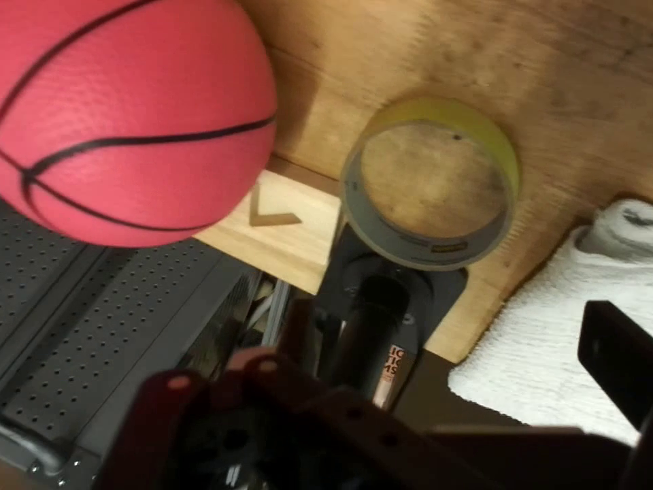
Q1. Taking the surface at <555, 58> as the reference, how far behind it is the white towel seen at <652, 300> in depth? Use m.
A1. 0.035 m

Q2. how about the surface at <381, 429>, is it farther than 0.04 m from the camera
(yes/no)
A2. yes

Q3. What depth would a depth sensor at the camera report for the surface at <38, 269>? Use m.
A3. 0.902 m

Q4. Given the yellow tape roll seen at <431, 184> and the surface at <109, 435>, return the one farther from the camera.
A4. the surface at <109, 435>

